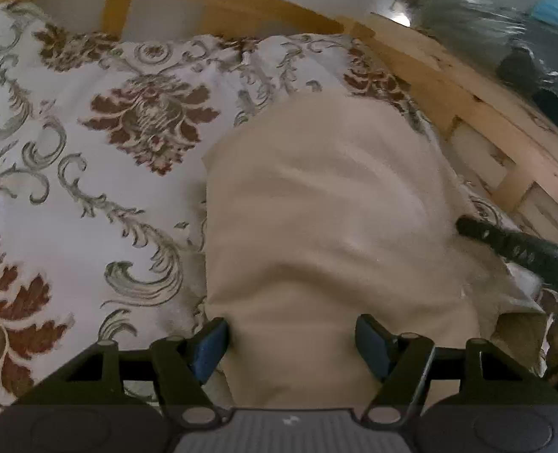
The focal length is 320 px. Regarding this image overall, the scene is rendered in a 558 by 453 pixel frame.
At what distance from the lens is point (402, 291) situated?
0.516ft

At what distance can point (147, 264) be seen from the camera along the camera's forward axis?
0.730ft

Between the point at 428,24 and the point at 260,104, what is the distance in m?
0.418

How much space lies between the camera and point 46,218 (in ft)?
0.684

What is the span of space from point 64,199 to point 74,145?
0.252 feet

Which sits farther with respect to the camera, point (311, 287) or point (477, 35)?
point (477, 35)

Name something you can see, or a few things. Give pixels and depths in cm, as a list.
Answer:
- beige garment (331, 216): 17.0 cm
- floral bedspread (76, 191): 24.1 cm

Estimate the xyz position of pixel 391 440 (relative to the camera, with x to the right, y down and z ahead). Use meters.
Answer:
(0.021, 0.041, 0.047)

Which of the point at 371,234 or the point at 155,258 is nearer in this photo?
the point at 371,234

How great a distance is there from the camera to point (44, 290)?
0.550ft

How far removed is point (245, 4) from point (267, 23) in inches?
2.57

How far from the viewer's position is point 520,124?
1.351ft

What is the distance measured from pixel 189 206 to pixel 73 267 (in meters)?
0.122

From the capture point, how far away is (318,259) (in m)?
0.157

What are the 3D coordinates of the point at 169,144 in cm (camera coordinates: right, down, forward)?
(-12.0, -9.2, 32.6)

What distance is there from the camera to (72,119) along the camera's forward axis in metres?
0.286

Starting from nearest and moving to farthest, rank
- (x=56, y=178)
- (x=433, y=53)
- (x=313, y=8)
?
(x=56, y=178), (x=433, y=53), (x=313, y=8)

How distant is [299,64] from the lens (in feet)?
1.587
